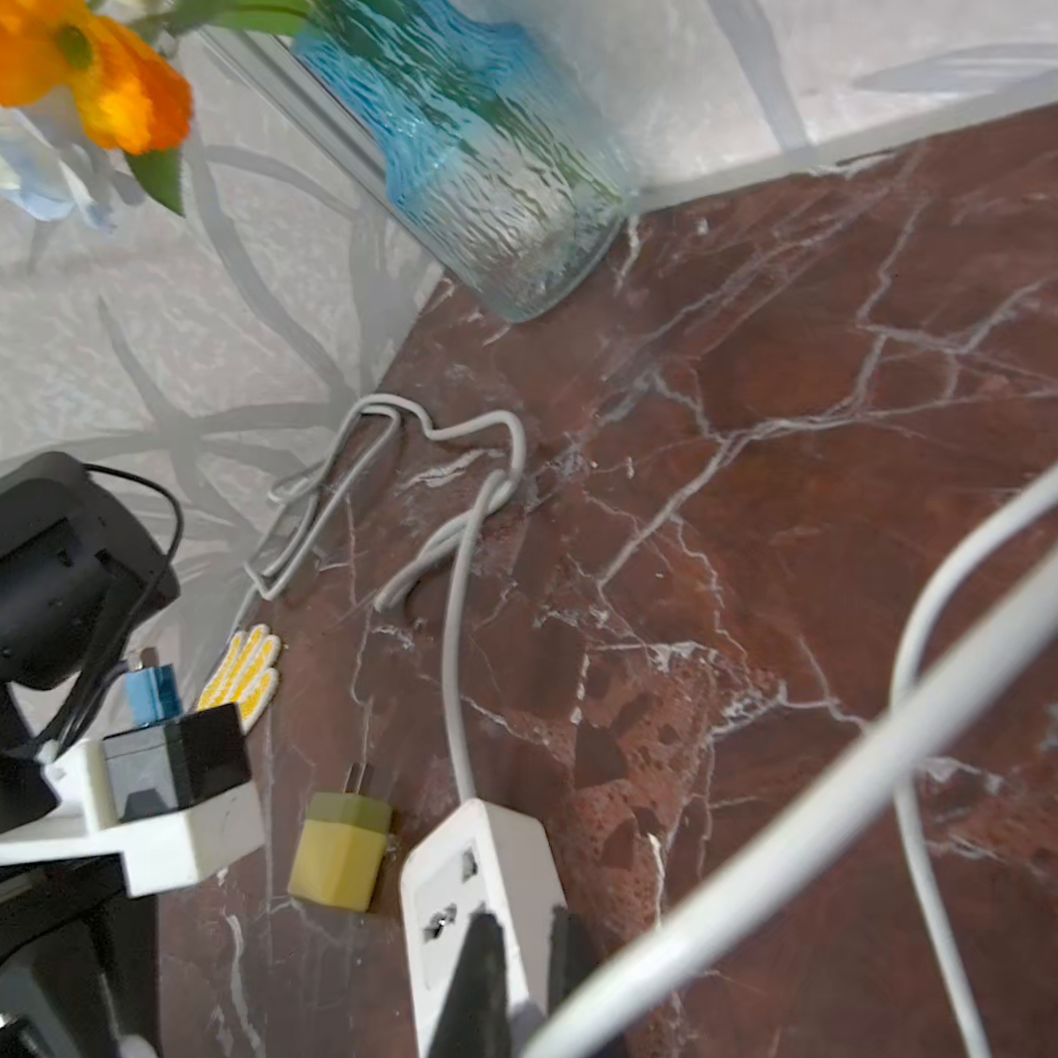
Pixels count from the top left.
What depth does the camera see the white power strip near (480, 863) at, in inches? 9.0in
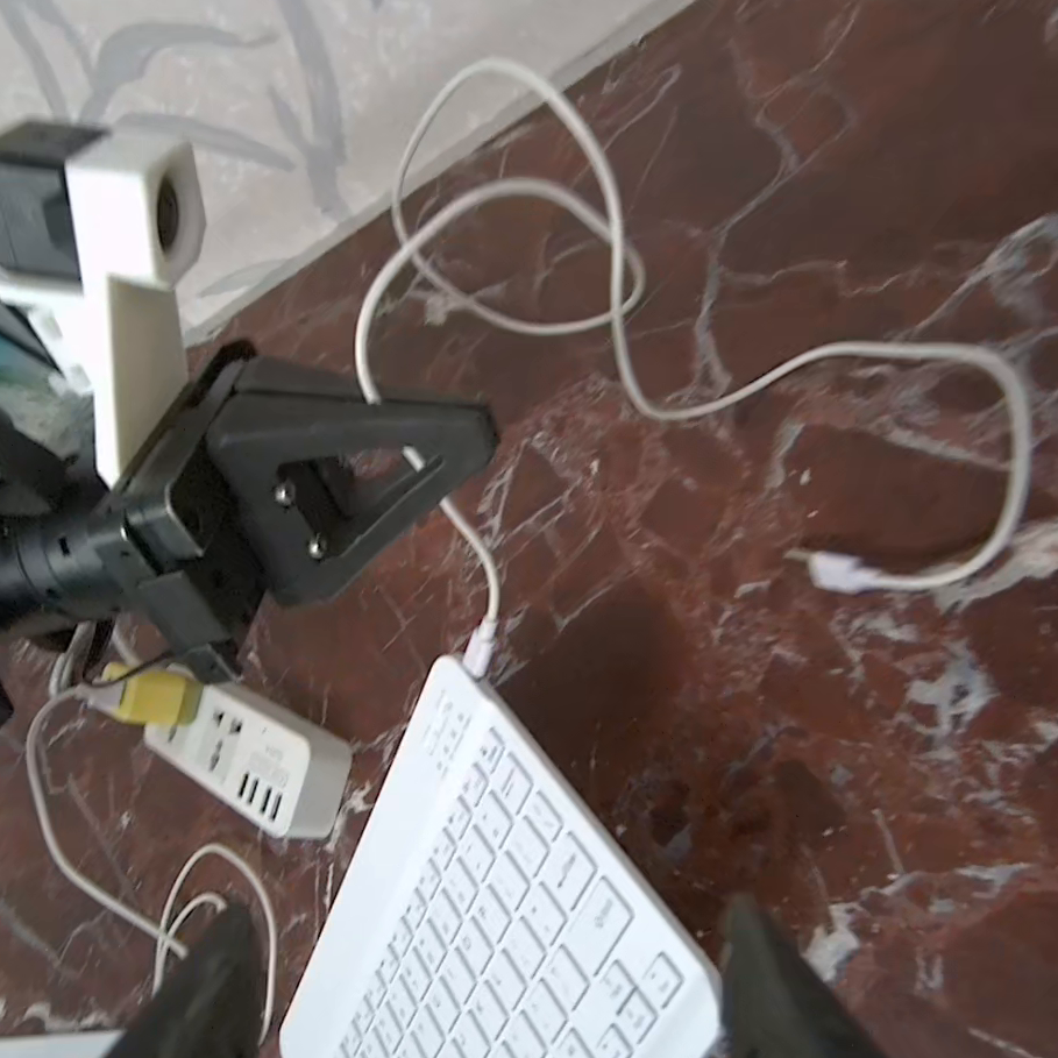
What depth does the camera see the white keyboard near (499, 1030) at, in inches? 11.2in
